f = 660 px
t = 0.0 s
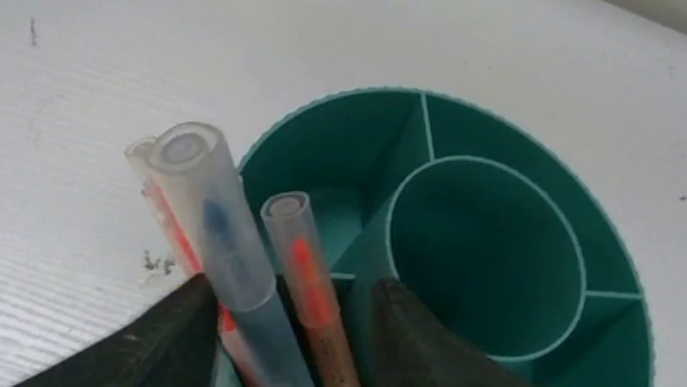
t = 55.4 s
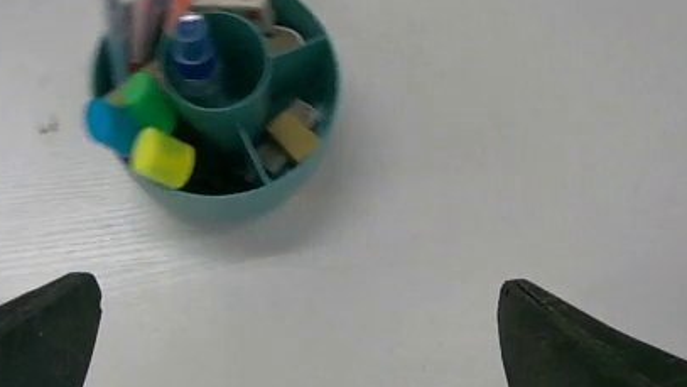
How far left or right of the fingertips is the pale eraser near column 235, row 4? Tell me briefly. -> 48 mm to the left, more or less.
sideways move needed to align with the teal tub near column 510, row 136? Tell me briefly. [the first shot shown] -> Estimate: 76 mm to the right.
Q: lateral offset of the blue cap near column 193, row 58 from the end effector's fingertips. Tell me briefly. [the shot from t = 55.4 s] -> 62 mm to the left.
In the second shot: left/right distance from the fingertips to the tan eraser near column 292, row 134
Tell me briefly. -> 13 mm to the left, more or less.
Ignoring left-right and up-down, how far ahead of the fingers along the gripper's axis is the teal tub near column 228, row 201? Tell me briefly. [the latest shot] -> Estimated 172 mm.
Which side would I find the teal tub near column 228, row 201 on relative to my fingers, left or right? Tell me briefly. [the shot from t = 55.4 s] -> Looks like left.
